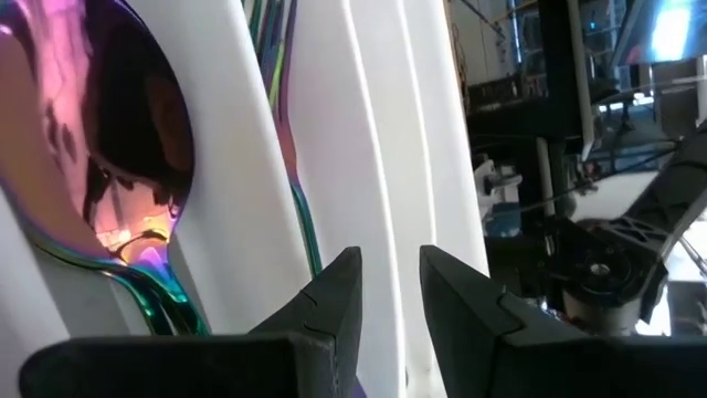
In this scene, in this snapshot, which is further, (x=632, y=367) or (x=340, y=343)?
(x=340, y=343)

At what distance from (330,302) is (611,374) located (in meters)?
0.045

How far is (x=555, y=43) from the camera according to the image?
0.730m

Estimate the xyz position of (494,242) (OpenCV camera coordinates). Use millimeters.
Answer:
(130, 38, 337)

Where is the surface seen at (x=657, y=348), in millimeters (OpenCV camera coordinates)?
(30, 15, 35)

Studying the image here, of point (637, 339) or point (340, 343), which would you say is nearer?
point (637, 339)

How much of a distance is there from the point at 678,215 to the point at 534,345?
1.051 feet

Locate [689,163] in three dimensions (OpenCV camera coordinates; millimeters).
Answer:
(278, -33, 295)

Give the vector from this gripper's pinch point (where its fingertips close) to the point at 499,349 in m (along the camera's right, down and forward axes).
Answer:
(0.014, 0.005, -0.051)

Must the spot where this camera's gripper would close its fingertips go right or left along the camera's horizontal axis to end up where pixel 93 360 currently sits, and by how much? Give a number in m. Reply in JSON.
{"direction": "left", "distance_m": 0.036}

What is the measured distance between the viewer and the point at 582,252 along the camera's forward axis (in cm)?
28.6

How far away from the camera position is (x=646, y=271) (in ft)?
0.853

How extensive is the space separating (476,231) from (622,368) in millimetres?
217

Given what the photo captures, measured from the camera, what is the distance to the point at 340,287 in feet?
0.248

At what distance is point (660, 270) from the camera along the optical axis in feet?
0.857

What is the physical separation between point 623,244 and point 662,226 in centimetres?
3.6

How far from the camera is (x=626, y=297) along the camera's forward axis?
0.263 m

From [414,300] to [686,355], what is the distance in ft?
0.605

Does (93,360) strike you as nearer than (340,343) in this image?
Yes

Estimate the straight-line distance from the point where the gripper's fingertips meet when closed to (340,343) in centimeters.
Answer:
4.8

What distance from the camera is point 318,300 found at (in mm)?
70

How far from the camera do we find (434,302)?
0.090 metres

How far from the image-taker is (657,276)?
0.261 m

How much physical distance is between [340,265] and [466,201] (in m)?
0.168
